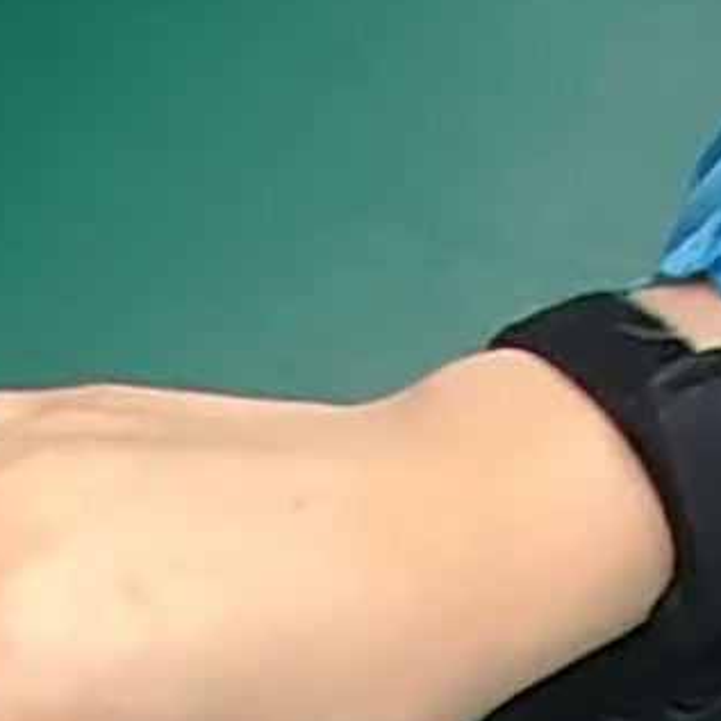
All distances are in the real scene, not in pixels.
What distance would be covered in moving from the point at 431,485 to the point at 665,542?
0.126ft

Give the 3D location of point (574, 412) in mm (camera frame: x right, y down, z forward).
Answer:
(35, 8, 271)

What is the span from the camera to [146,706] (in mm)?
232

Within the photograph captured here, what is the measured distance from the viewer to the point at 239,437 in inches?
10.58

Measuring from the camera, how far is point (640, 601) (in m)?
0.268

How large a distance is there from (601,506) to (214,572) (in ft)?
0.206

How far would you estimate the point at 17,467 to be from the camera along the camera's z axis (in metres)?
0.247

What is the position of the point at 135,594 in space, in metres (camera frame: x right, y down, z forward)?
(-0.032, 0.033, 0.235)

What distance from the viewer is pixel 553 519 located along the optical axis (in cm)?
25.9

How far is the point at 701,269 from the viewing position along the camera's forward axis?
0.290 m

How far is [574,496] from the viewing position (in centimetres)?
26.1

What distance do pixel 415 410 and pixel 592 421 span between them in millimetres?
32

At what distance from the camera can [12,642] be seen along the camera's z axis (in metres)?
0.227

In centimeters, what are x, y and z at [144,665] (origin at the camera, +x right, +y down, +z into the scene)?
(-3.0, 4.2, 23.2)

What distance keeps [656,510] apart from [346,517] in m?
0.050

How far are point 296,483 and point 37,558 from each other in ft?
0.147

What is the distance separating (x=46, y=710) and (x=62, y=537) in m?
0.024

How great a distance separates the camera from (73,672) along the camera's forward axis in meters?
0.228
